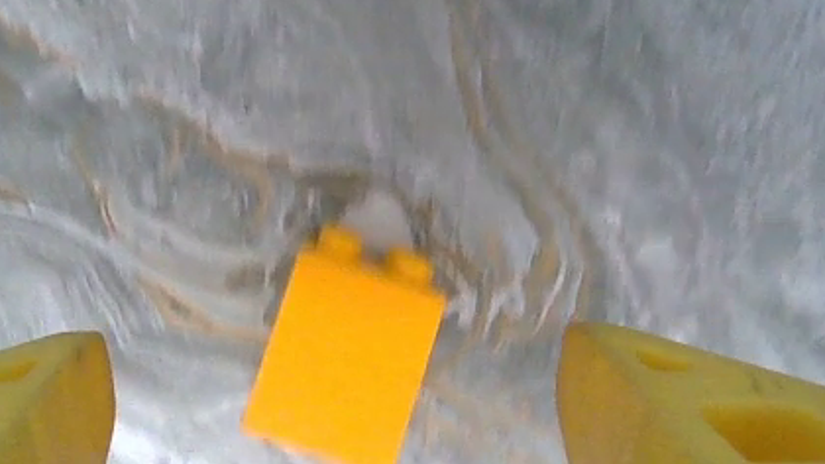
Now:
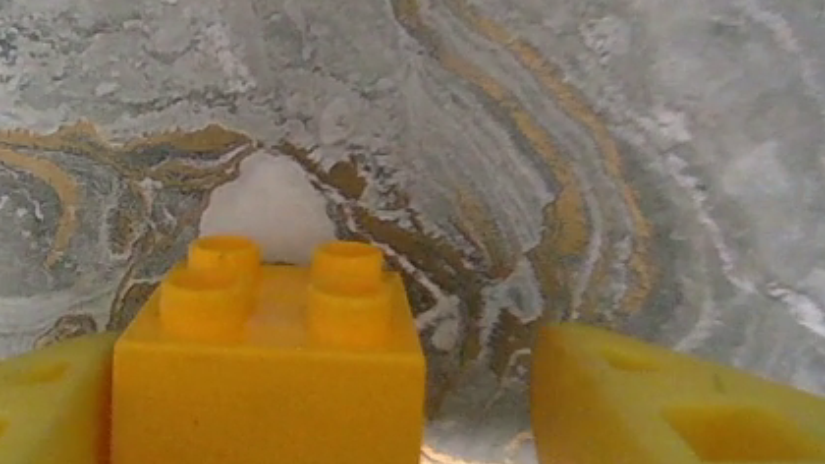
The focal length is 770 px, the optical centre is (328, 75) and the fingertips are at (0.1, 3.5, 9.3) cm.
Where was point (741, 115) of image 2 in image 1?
[653, 218]
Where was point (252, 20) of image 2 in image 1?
[387, 115]
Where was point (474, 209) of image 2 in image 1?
[494, 244]
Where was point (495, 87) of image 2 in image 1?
[517, 177]
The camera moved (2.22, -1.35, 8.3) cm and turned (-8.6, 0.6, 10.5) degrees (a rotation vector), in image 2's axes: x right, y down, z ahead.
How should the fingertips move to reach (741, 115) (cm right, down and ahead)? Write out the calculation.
In image 1: (653, 218)
Lens distortion: small
With the camera's turn undone = (653, 218) rotated by (8.6, -0.6, -10.5) degrees = (650, 41)
Parallax in x = 650 - 741 = -91 px
Pixels from centre = 650 - 328 = 322 px
Depth = (focal length * move right - pixels from centre * move ahead) / parallax = (770 * 2.22 - 322 * 8.3) / (-91) = (1709.4 - 2672.6) / (-91) = -963.2 / (-91) = 10.6 cm
Right of the camera = (x - centre x) * depth / focal length = (741 - 328) * 10.6 / 770 = 5.7 cm
Down from the camera = (y - centre y) * depth / focal length = (115 - 75) * 10.6 / 770 = 0.6 cm
Offset = (right, down, depth) - fingertips = (5.7, 0.6, 10.6) - (0.1, 3.5, 9.3) = (5.6, -2.9, 1.3) cm
Would closing now pinch that exact spot? no
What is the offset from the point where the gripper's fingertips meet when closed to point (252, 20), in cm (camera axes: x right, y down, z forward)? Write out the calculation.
In image 1: (387, 115)
Lens distortion: small
With the camera's turn undone = (387, 115) rotated by (8.6, -0.6, -10.5) degrees = (375, -11)
Parallax in x = 375 - 252 = 123 px
Pixels from centre = 375 - 328 = 47 px
Depth = (focal length * move right - pixels from centre * move ahead) / parallax = (770 * 2.22 - 47 * 8.3) / 123 = (1709.4 - 390.1) / 123 = 1319.3 / 123 = 10.7 cm
Right of the camera = (x - centre x) * depth / focal length = (252 - 328) * 10.7 / 770 = -1.1 cm
Down from the camera = (y - centre y) * depth / focal length = (20 - 75) * 10.7 / 770 = -0.8 cm
Offset = (right, down, depth) - fingertips = (-1.1, -0.8, 10.7) - (0.1, 3.5, 9.3) = (-1.2, -4.3, 1.4) cm
Would closing now pinch that exact spot? no
